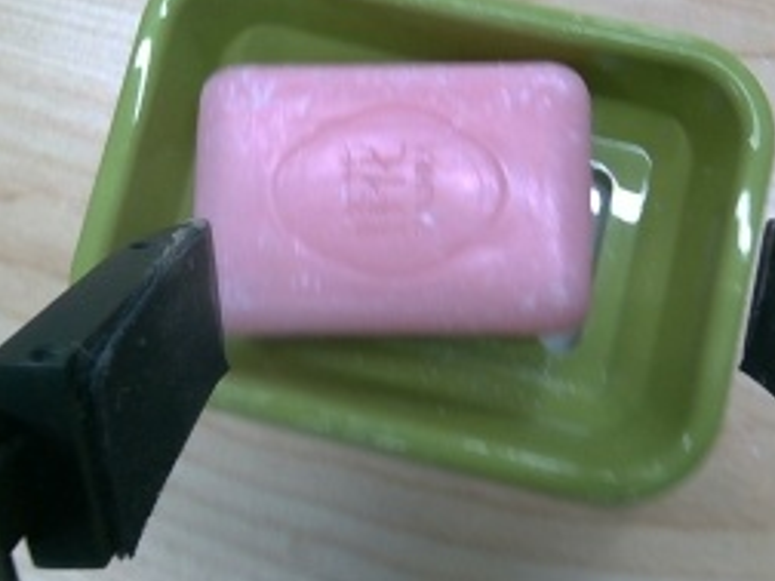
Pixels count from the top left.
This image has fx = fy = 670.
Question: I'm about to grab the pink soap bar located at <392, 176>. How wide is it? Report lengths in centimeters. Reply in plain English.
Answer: roughly 4.8 cm

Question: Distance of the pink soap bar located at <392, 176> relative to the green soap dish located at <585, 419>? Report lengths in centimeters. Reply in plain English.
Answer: 7.3 cm

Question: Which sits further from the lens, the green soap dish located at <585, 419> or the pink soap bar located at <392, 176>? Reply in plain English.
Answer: The green soap dish lies farther out.

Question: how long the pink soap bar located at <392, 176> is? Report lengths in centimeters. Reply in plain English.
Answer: It's about 7.1 cm long.

